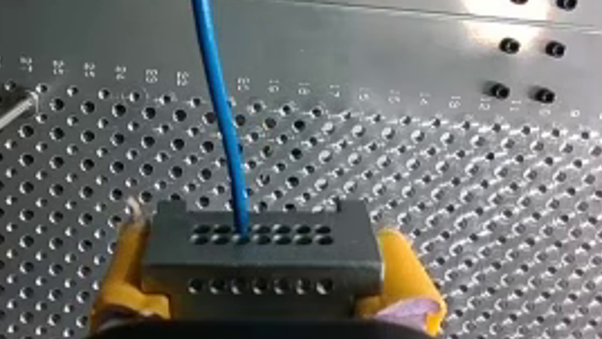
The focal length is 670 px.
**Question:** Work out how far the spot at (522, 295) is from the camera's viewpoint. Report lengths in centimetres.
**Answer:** Roughly 50.6 centimetres.

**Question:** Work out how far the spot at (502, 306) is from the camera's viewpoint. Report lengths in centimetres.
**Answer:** Roughly 50.9 centimetres.

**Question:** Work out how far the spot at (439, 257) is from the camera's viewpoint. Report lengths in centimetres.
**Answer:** Roughly 49.0 centimetres.

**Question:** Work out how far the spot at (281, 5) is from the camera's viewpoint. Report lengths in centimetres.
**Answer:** Roughly 42.3 centimetres.

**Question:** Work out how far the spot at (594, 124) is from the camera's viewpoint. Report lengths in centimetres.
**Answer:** Roughly 46.6 centimetres.

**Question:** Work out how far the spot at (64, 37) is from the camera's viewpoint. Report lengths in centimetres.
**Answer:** Roughly 41.8 centimetres.

